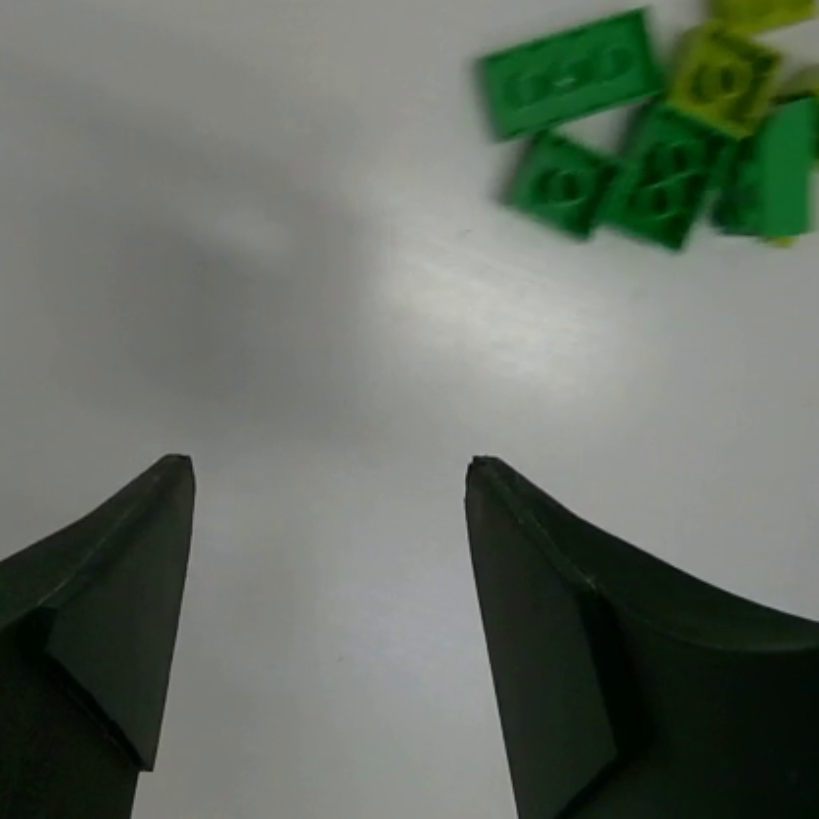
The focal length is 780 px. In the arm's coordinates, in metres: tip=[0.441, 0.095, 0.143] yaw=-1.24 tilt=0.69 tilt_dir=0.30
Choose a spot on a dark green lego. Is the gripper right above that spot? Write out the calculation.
Dark green lego: pixel (678, 156)
Spot straight below the gripper: (318, 346)
Gap right in the image ≈ 0.133 m
Gap up in the image ≈ 0.073 m
Image right, in the arm's axes = (cos(yaw), sin(yaw)) = (cos(-1.24), sin(-1.24)) = (0.325, -0.946)
Image up, in the arm's axes = (-sin(yaw), cos(yaw)) = (0.946, 0.325)
Move = gap right * image right + gap up * image up = 0.133 * (0.325, -0.946) + 0.073 * (0.946, 0.325) = (0.112, -0.102) m
Target = tip + move = (0.441, 0.095) + (0.112, -0.102) = (0.553, -0.007) m
Distance to move = sqrt(0.112^2 + (-0.102)^2) = 0.151 m
Lined up (within 0.02 m)? 0.151 >= 0.02, so no
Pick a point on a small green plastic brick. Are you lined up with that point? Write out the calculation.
Small green plastic brick: pixel (584, 71)
Spot straight below the gripper: (318, 346)
Gap right in the image ≈ 0.098 m
Gap up in the image ≈ 0.104 m
Image right, in the arm's axes = (cos(yaw), sin(yaw)) = (cos(-1.24), sin(-1.24)) = (0.325, -0.946)
Image up, in the arm's axes = (-sin(yaw), cos(yaw)) = (0.946, 0.325)
Move = gap right * image right + gap up * image up = 0.098 * (0.325, -0.946) + 0.104 * (0.946, 0.325) = (0.130, -0.059) m
Target = tip + move = (0.441, 0.095) + (0.130, -0.059) = (0.571, 0.036) m
Distance to move = sqrt(0.130^2 + (-0.059)^2) = 0.143 m
Lined up (within 0.02 m)? 0.143 >= 0.02, so no
